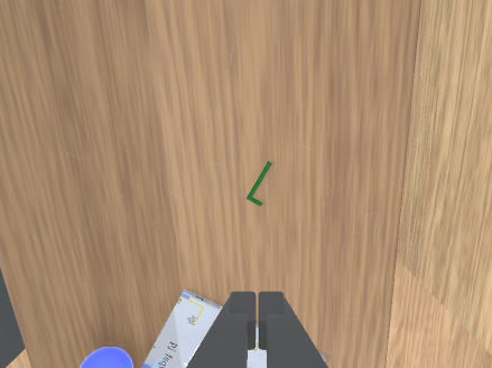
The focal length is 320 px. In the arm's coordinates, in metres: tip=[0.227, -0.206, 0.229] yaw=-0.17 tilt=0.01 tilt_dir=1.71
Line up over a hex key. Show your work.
Hex key: at (257, 185)
Going straight down, the gripper lands at: (257, 172)
Error right in the picture ≈ 0.000 m
Error up in the picture ≈ -0.014 m
Picture right, in the arm's axes = (cos(yaw), sin(yaw)) = (cos(-0.17), sin(-0.17)) = (0.986, -0.169)
Picture up, in the arm's axes = (-sin(yaw), cos(yaw)) = (0.169, 0.986)
Move = error right · picture right + error up · picture up = 0.000 · (0.986, -0.169) + (-0.014) · (0.169, 0.986) = (-0.002, -0.014) m
Goal = tip + move = (0.227, -0.206) + (-0.002, -0.014) = (0.225, -0.220) m
Distance to move = √((-0.002)² + (-0.014)²) = 0.014 m
Lined up already (within 0.02 m)? 0.014 < 0.02, so yes
